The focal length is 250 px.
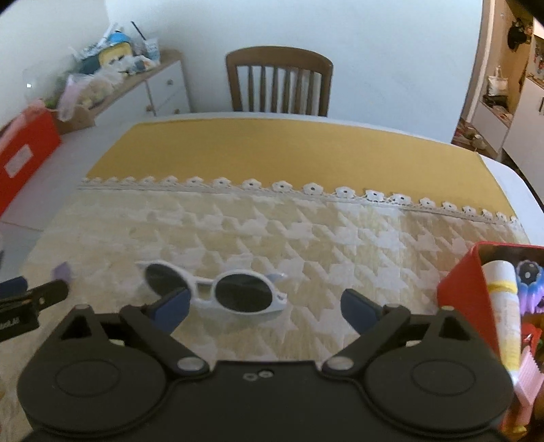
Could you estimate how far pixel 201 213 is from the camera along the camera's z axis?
0.259m

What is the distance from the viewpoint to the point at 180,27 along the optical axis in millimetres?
744

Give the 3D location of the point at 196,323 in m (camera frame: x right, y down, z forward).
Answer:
(-0.054, 0.071, 0.184)

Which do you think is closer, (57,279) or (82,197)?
(57,279)

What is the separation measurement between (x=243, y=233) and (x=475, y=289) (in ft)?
0.674

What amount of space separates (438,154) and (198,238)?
37.3 centimetres

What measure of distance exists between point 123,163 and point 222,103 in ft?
2.748

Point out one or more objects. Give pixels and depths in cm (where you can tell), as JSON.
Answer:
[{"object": "red open-topped box", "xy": [458, 289], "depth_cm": 15.3}, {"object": "yellow band", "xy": [503, 287]}]

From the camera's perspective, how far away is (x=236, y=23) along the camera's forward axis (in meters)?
0.732

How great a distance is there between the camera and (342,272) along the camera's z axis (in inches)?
8.17

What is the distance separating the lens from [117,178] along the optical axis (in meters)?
0.314

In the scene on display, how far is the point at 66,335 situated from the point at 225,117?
0.409 meters

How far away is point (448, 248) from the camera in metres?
0.214

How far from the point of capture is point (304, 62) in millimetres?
734

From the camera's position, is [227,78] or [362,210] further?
[227,78]

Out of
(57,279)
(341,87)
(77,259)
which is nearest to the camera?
(57,279)

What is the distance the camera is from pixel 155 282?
0.186 metres

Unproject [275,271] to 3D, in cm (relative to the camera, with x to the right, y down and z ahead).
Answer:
(0.8, 3.3, 21.2)
